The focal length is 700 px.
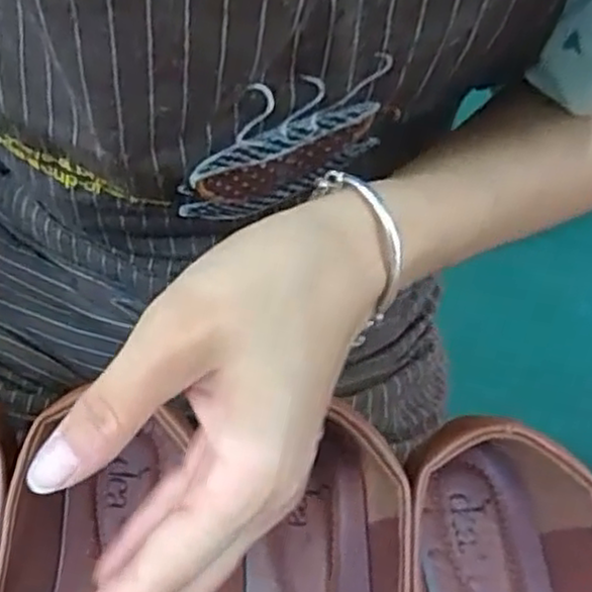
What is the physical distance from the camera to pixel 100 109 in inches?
8.87

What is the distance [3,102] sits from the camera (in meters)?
0.252

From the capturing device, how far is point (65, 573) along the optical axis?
0.266m

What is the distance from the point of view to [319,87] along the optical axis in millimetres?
259

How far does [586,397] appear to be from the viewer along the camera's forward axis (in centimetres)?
130.5

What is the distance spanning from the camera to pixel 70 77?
0.716 feet

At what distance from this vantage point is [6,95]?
0.812 ft
